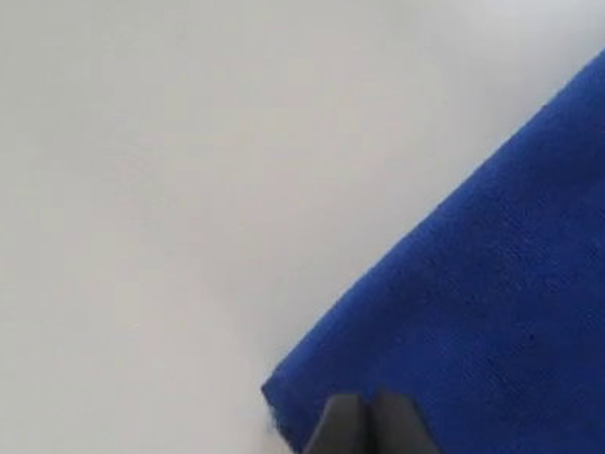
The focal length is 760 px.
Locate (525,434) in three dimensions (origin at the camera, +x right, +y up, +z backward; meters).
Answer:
(0.056, -0.052, -0.186)

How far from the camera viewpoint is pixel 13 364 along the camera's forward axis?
9.15 inches

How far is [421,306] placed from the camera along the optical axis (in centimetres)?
19.7

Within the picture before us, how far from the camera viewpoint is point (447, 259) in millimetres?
199

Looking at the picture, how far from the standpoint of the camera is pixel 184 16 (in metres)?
0.26

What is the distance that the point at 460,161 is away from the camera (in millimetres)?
221

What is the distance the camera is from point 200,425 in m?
0.22

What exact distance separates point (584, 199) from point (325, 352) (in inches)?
3.11

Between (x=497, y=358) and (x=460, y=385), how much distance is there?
1.2cm

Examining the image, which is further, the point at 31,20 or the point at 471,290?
the point at 31,20

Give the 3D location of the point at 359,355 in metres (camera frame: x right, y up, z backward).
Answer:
(0.015, -0.034, -0.198)

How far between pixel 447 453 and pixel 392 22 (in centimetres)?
13.3

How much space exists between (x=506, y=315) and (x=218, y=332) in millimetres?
83

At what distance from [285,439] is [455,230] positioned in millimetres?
71

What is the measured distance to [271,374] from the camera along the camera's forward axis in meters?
0.20

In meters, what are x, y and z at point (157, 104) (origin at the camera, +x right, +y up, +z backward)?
(-0.046, 0.039, -0.249)

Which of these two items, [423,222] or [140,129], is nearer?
[423,222]

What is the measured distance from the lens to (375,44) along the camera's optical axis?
240 millimetres

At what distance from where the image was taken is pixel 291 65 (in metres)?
0.24

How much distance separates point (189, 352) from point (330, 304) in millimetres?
44

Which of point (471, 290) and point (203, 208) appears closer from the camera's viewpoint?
point (471, 290)
